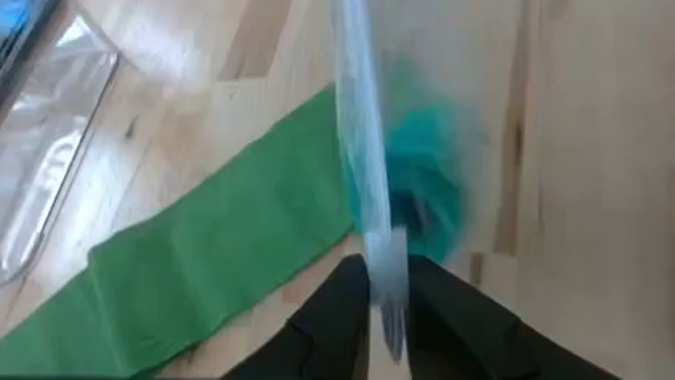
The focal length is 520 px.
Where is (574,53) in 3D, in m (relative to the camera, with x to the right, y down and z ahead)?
(0.130, -0.075, 0.285)

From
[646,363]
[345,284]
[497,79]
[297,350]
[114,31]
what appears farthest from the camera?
[114,31]

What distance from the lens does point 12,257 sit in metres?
0.382

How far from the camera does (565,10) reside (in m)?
0.301

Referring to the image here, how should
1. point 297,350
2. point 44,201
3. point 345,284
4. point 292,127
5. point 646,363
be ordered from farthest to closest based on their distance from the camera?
point 44,201, point 292,127, point 646,363, point 345,284, point 297,350

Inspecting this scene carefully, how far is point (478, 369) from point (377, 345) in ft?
0.628

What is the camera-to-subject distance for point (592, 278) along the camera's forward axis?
227 millimetres

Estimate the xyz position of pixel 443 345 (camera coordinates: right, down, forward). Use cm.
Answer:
(1.6, 2.3, 7.7)

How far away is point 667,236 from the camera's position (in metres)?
0.223

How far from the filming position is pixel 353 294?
0.086 meters

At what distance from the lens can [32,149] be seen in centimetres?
44.2

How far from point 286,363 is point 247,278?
237 millimetres

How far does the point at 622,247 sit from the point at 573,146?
0.187 ft

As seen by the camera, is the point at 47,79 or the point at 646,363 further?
the point at 47,79

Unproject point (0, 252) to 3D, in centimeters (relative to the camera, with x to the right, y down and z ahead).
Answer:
(-25.7, 4.8, 39.0)

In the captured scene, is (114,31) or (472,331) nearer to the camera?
(472,331)

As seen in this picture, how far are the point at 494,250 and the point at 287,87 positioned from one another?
18.4cm

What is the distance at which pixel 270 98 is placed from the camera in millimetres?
360

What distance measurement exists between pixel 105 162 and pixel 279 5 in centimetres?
18.2

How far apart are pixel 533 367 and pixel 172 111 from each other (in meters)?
0.373

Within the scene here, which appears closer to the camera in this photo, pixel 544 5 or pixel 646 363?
pixel 646 363

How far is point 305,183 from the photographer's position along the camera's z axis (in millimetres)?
311

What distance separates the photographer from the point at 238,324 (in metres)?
0.283
